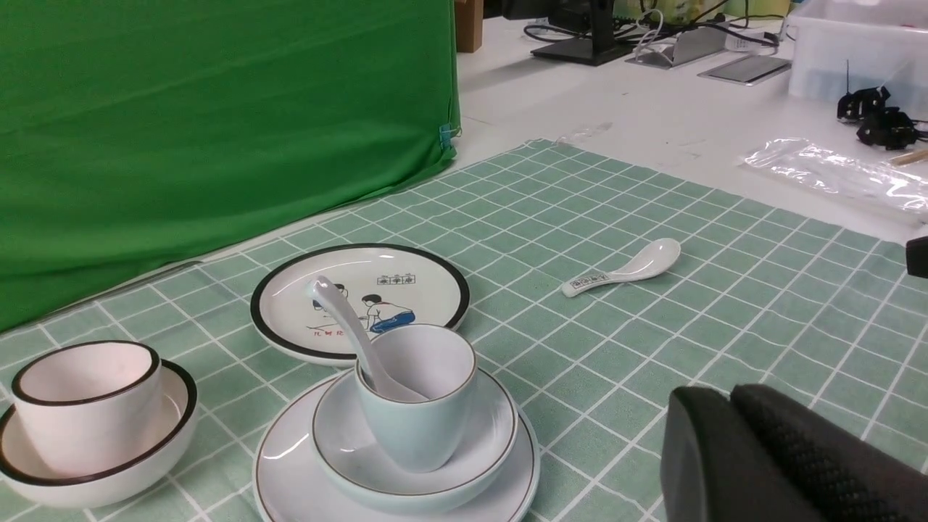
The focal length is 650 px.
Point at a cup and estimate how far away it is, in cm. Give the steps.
Position in the image: (426, 356)
Opposite edges: (415, 324), (415, 472)
Apparent span = 472 − 324 = 148 px
True span ≈ 9.2 cm
Depth = focal length × true span ÷ apparent span = 650 × 9.2 ÷ 148 = 40.4 cm
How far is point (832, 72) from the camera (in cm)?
120.1
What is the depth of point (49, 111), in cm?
54.3
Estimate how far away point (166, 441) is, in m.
0.383
